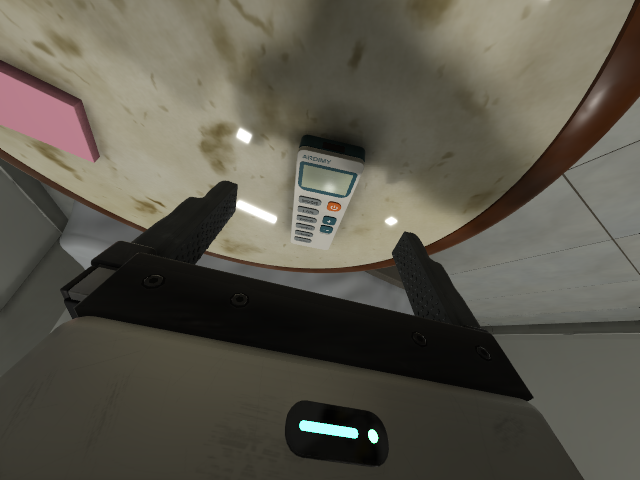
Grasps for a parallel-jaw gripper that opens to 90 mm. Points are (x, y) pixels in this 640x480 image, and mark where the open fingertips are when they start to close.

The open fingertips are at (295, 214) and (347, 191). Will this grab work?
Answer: No

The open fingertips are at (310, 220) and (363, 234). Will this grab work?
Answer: No

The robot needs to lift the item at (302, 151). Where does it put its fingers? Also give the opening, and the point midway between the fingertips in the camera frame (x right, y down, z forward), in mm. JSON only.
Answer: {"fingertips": [[284, 196], [352, 211]], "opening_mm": 77, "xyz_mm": [-1, -40, 254]}

